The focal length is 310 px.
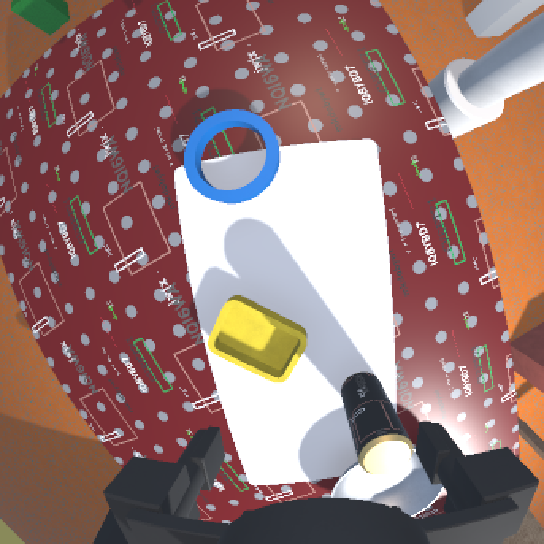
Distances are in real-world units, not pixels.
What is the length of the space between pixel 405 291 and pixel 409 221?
0.270 feet

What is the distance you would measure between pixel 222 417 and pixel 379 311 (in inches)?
9.80

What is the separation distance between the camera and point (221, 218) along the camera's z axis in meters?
0.342

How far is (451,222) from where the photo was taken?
12.67 inches

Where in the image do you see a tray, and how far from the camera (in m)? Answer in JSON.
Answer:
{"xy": [257, 340], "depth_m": 0.358}

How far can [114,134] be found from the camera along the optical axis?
0.336 metres

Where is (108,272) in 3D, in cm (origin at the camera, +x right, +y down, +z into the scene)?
(-21.0, -0.5, 36.3)

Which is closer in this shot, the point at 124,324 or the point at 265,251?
the point at 265,251

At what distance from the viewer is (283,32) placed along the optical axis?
0.302m

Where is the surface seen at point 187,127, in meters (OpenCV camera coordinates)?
(-0.102, -0.168, 0.329)

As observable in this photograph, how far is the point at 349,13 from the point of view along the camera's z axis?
11.42 inches

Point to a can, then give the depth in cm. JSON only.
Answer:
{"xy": [375, 425], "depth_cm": 24.8}

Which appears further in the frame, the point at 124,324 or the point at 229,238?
the point at 124,324

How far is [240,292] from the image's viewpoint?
0.353 metres

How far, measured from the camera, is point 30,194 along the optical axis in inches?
14.01

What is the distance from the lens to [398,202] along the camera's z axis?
324 mm

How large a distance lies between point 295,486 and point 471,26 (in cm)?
181.9

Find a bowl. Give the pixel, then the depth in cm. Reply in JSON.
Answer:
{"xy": [390, 487], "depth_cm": 38.3}

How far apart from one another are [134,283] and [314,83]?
0.316 metres

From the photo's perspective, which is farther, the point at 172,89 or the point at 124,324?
the point at 124,324
